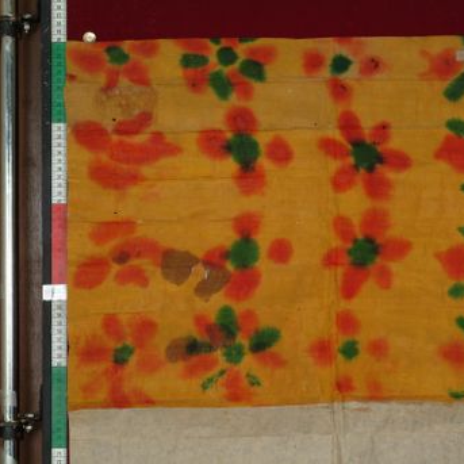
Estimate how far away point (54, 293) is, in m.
2.087
